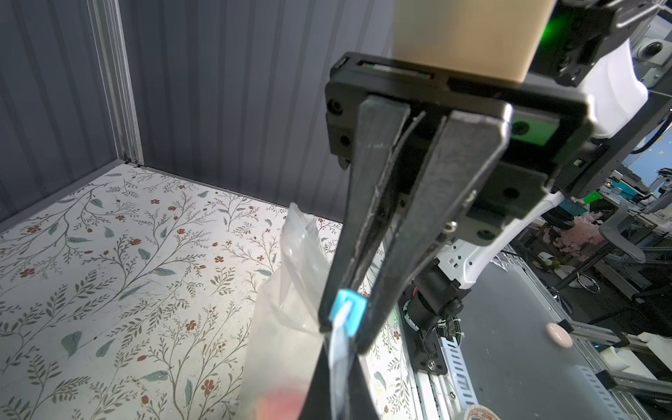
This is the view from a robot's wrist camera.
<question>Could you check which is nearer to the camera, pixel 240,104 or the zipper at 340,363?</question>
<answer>the zipper at 340,363</answer>
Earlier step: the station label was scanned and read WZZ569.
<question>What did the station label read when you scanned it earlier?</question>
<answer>WZZ569</answer>
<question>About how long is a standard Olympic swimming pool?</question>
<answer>50 metres</answer>
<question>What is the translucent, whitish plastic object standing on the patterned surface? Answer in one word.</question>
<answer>Bag</answer>
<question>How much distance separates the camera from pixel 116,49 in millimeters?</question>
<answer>512mm</answer>
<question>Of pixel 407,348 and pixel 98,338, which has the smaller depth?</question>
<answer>pixel 98,338</answer>
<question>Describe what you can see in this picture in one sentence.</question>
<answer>A robot gripper with dark fingers pinches a small part of a translucent plastic container holding something reddish, above a white surface with a floral pattern, with grey panels and a cluttered workspace behind.</answer>
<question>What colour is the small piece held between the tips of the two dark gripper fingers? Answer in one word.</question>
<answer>Blue</answer>
